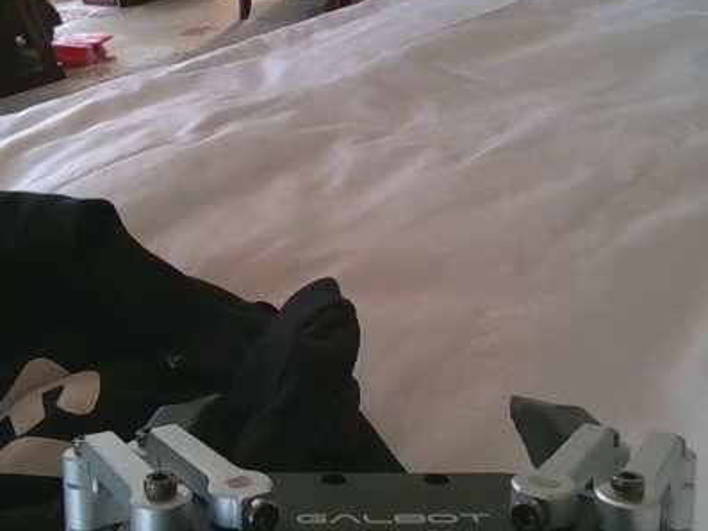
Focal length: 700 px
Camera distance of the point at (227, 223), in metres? Roughly 0.442 m from the viewpoint.
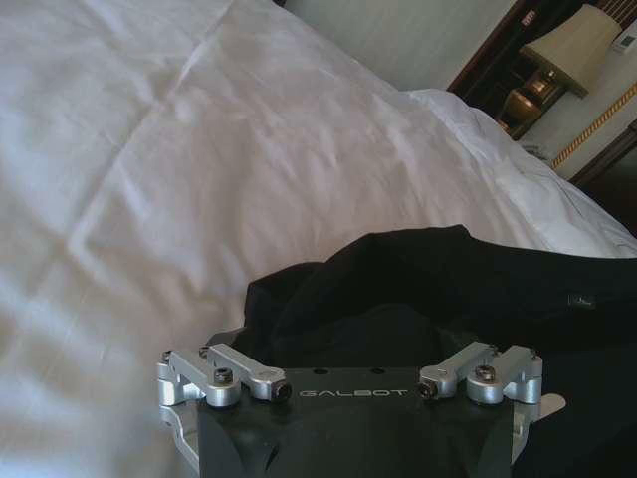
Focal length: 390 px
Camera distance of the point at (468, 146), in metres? Roughly 1.184 m from the viewpoint.
